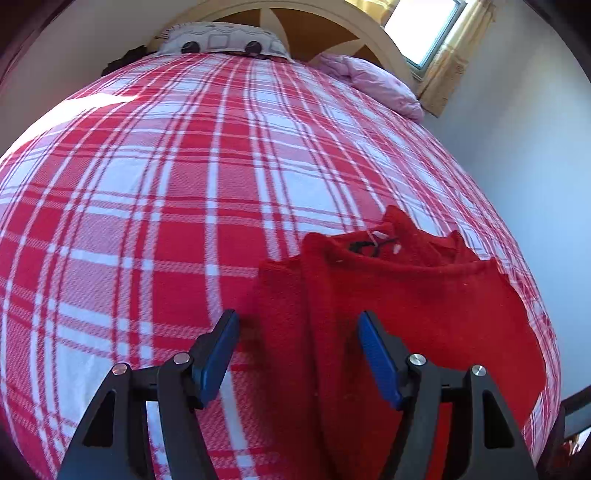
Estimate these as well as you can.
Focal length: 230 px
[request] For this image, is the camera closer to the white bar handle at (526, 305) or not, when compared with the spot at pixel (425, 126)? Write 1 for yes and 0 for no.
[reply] can't see any white bar handle
[request] Give the pixel coordinates of the red knit sweater.
[reply] (406, 306)
[request] Give me the depth of the pink pillow. Answer in cm.
[reply] 79.9 cm
[request] How much distance separates the camera from the spot at pixel (218, 397)? Answer in cm.
[reply] 9.3 cm
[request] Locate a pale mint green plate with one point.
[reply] not in this picture
